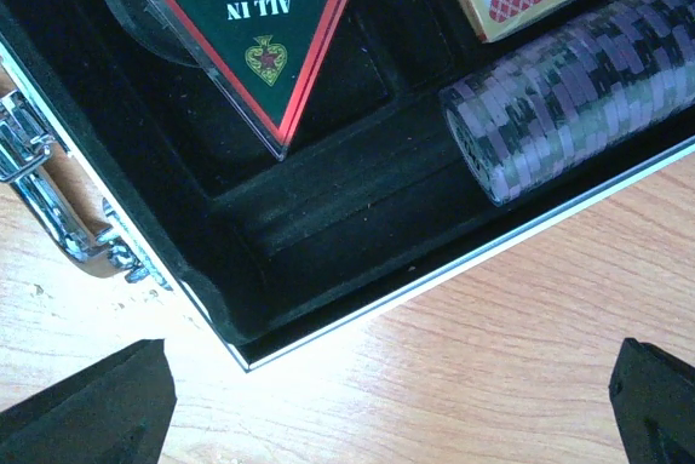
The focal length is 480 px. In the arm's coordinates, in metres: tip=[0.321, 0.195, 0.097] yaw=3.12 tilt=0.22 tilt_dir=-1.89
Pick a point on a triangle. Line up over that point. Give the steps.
Triangle: pixel (254, 13)
Where the gripper would land: (382, 257)
Gap right in the image ≈ -0.038 m
Gap up in the image ≈ 0.075 m
Image right, in the arm's axes = (cos(yaw), sin(yaw)) = (cos(3.12), sin(3.12)) = (-1.000, 0.022)
Image up, in the arm's axes = (-sin(yaw), cos(yaw)) = (-0.022, -1.000)
Move = gap right × image right + gap up × image up = -0.038 × (-1.000, 0.022) + 0.075 × (-0.022, -1.000) = (0.036, -0.076) m
Goal = tip + move = (0.321, 0.195) + (0.036, -0.076) = (0.357, 0.119) m
Distance to move = √(0.036² + (-0.076)²) = 0.084 m
Already lined up (within 0.02 m)? 0.084 ≥ 0.02, so no
